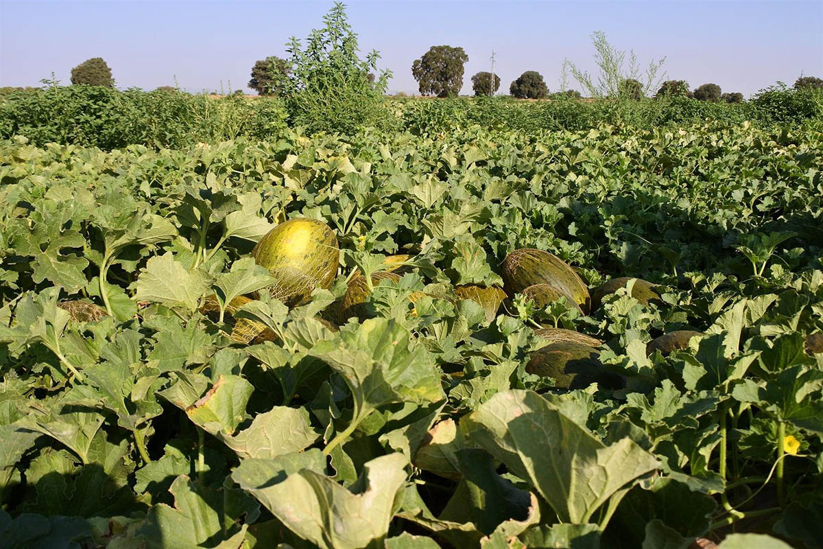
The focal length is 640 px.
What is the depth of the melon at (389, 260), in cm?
365.0
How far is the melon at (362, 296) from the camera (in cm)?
313.7
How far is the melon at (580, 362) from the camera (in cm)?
228.1
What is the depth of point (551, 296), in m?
3.318
